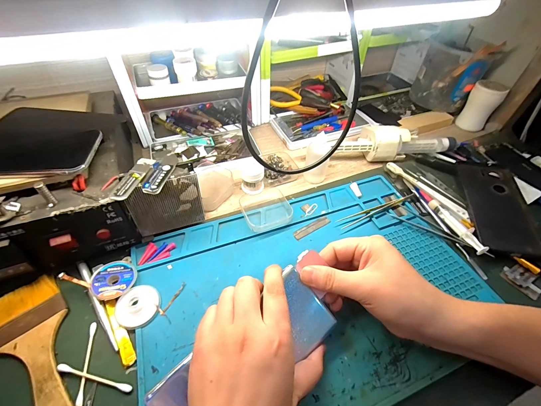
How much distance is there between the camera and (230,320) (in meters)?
0.208

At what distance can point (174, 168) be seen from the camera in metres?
0.294

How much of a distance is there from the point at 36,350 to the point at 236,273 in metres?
0.196

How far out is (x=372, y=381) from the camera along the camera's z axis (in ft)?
0.780

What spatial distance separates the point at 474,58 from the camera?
17.83 inches

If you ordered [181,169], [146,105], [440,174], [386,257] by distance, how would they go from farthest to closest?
[146,105] → [440,174] → [181,169] → [386,257]

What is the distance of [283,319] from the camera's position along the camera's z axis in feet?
0.680

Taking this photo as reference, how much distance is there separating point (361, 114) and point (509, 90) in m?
0.251

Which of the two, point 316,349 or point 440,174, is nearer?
point 316,349

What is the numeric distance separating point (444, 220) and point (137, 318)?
39.5cm

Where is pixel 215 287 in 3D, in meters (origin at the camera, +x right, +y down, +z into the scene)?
(-0.062, 0.094, 0.293)

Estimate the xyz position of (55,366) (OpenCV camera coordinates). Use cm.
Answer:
(-19.4, 14.8, 23.6)

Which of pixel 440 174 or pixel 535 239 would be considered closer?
pixel 535 239

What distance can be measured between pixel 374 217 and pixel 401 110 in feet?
1.065

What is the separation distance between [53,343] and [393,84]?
77.5 cm

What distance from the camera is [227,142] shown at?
0.474 meters

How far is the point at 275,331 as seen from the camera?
197mm

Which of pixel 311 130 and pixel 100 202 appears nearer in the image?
pixel 100 202

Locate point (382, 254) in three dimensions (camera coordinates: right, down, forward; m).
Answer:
(0.103, 0.047, 0.239)

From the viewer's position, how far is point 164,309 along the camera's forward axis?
27.4 cm

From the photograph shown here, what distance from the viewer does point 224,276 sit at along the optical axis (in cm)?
30.1

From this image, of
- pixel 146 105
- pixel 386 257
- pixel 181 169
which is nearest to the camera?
pixel 386 257

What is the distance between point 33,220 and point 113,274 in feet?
0.299
